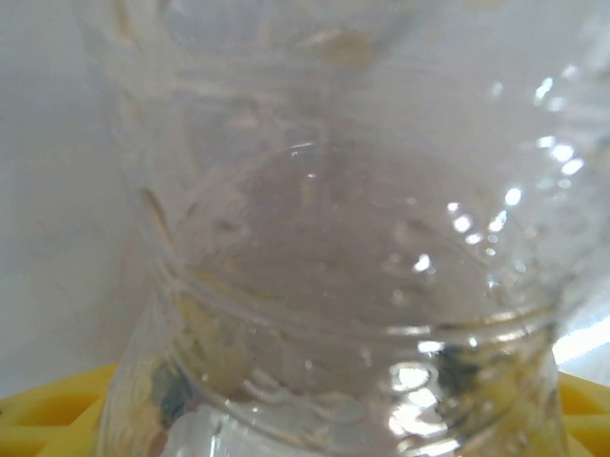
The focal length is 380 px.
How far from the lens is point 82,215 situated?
8.8 centimetres

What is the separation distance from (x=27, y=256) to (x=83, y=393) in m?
0.041

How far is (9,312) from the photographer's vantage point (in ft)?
0.303

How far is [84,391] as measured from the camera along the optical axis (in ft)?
0.221

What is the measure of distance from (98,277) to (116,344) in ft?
0.059

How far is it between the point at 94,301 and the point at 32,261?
0.68 inches

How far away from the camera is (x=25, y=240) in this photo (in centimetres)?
8.9

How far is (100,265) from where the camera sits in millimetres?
90

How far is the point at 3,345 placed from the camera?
0.094 meters

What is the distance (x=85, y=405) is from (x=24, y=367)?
46 millimetres

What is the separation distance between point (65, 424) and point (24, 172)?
0.057m

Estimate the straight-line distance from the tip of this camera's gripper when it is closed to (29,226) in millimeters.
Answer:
76

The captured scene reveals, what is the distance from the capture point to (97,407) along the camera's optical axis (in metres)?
0.065

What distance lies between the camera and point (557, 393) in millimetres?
66

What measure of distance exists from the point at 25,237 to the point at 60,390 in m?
0.041

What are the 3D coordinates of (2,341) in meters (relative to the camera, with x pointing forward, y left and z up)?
(0.094, 0.077, -0.029)

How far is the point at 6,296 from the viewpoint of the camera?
3.60 inches

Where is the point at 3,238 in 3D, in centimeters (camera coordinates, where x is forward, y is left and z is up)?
(8.8, 7.2, -0.3)

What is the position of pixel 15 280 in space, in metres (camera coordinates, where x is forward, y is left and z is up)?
(0.091, 0.071, -0.013)
